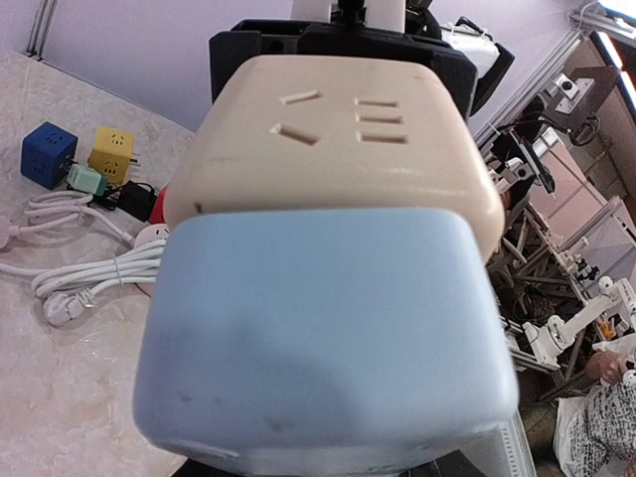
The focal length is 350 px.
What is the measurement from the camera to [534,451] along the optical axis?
728mm

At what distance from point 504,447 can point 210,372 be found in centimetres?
75.7

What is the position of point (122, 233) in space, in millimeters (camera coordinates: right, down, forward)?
(-243, -8, 389)

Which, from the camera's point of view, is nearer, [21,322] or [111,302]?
[21,322]

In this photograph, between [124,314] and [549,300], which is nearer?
[124,314]

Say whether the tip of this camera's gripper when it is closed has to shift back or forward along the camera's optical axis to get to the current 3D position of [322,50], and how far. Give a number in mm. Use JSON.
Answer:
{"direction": "forward", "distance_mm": 29}

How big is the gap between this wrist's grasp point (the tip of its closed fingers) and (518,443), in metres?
0.746

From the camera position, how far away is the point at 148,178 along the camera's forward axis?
1.650ft

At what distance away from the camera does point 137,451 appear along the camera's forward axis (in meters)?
0.257

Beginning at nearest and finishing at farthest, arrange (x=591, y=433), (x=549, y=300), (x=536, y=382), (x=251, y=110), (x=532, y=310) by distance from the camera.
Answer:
(x=251, y=110)
(x=591, y=433)
(x=536, y=382)
(x=532, y=310)
(x=549, y=300)

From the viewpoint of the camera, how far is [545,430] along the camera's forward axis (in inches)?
29.07

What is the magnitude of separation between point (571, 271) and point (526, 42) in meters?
3.104

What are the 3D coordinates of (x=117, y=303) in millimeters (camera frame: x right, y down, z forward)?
(-226, 72, 348)

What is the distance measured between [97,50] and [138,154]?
32.2 cm

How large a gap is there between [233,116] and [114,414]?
0.332m

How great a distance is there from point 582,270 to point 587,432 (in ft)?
9.557

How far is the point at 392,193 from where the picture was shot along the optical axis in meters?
0.051

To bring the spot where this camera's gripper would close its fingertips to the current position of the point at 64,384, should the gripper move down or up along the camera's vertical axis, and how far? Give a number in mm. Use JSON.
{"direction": "down", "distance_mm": 87}

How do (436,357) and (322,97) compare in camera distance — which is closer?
(436,357)

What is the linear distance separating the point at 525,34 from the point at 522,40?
1.6cm

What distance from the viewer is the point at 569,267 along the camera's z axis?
2797mm

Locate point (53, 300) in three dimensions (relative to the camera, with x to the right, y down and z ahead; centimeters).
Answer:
(-25.8, 5.9, 27.1)

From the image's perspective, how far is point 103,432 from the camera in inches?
9.79

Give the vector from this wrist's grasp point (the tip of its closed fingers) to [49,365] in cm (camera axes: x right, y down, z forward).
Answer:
(-26.1, 7.0, 15.9)

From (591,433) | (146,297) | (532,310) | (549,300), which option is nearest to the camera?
(146,297)

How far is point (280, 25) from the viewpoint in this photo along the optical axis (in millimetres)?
131

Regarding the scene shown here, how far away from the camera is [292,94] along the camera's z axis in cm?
6.6
